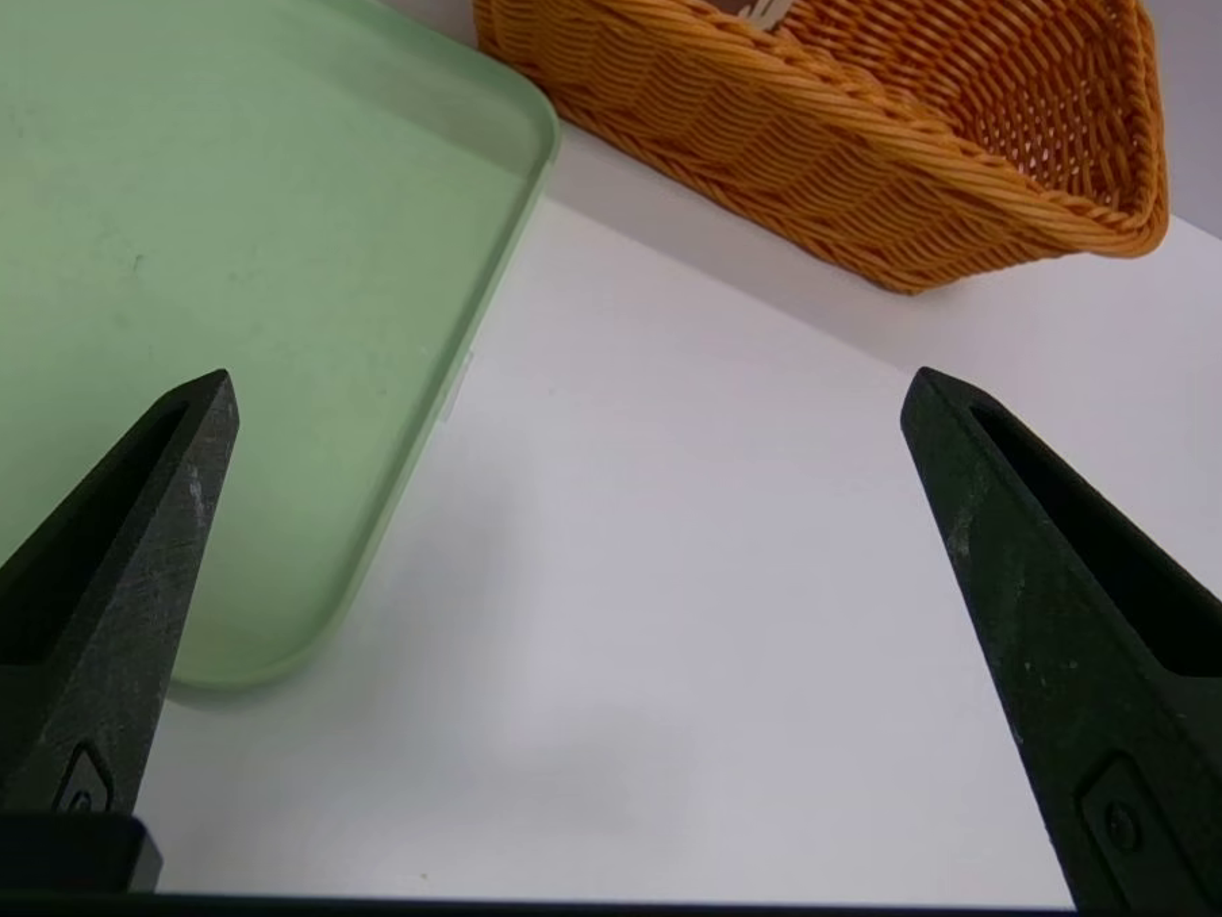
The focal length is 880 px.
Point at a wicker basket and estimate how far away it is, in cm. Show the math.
Position in the image: (834, 148)
Opposite edges: (567, 119), (1164, 119)
Span in pixels = 1164 - 567 = 597 px
True span: about 23.1 cm
Depth = focal length * true span / span in pixels = 880 * 23.1 / 597 = 34.1 cm
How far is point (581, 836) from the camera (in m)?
0.242
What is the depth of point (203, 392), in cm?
11.3
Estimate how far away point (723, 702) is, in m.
0.272
